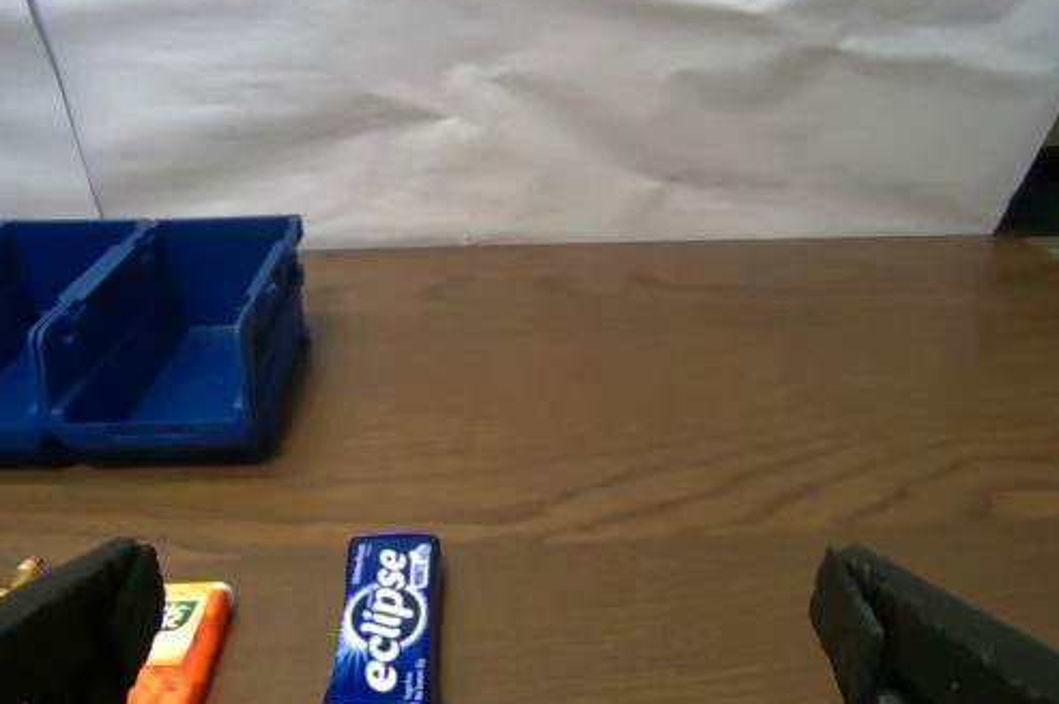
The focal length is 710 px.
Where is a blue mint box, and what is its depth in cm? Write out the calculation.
Pixel: (392, 612)
Edges: (343, 619), (437, 625)
Size in the image = √((437 − 343)² + (625 − 619)²) = 94 px
Physical size ≈ 3.5 cm
Depth = focal length × physical size / size in the image = 710 × 3.5 / 94 = 26.4 cm
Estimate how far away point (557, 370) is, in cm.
45.4
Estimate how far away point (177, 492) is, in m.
0.352
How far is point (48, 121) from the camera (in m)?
0.536
